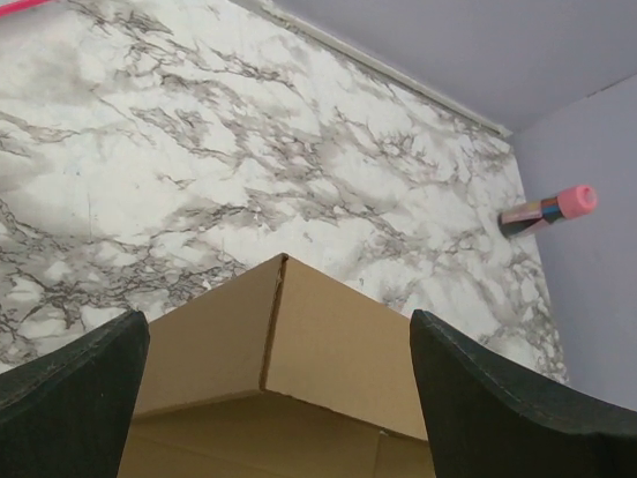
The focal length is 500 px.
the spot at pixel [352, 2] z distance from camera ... 60 centimetres
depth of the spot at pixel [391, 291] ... 55 centimetres
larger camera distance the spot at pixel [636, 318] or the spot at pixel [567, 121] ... the spot at pixel [567, 121]
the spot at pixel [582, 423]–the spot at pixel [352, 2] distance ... 62 centimetres
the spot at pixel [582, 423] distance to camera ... 7 centimetres
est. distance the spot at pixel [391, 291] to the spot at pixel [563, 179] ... 50 centimetres
